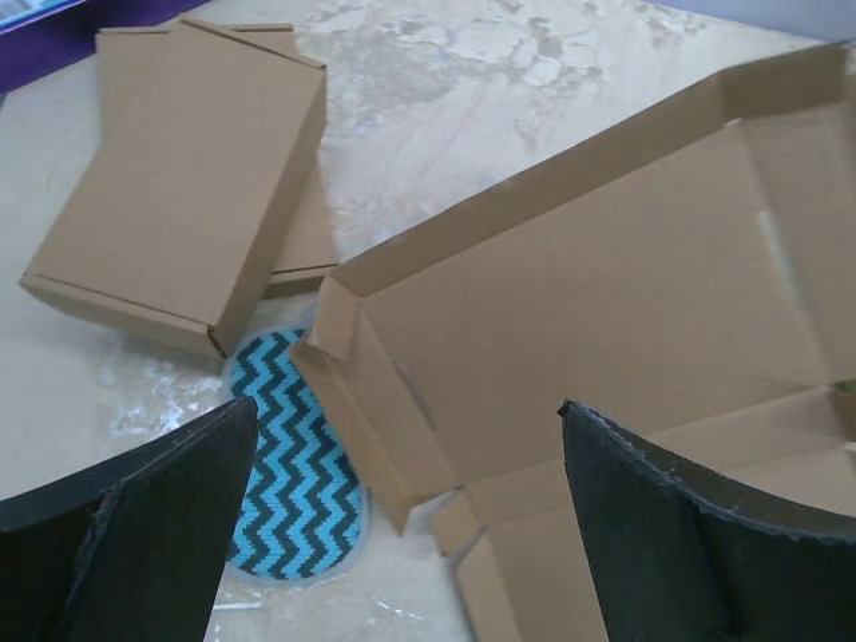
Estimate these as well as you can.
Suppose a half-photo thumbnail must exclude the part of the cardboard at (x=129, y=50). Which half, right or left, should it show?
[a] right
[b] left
a
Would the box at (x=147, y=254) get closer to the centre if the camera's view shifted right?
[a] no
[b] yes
a
